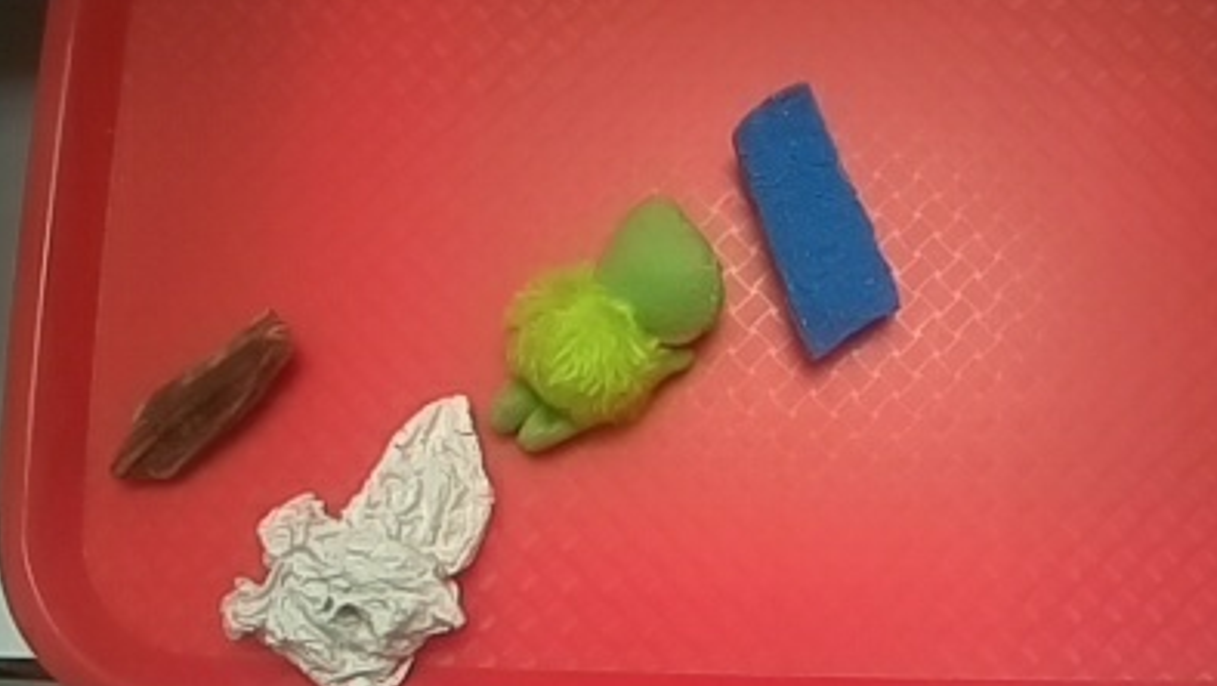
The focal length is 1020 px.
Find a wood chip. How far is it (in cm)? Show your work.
Pixel: (208, 397)
Edge pixels: (180, 378), (228, 434)
Size in the image = sqrt((228 - 180)^2 + (434 - 378)^2) = 74 px
Actual size: about 2.3 cm
Depth = focal length * actual size / size in the image = 1020 * 2.3 / 74 = 31.7 cm
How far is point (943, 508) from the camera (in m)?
0.32
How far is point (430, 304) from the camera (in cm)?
32.6
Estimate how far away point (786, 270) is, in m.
0.32
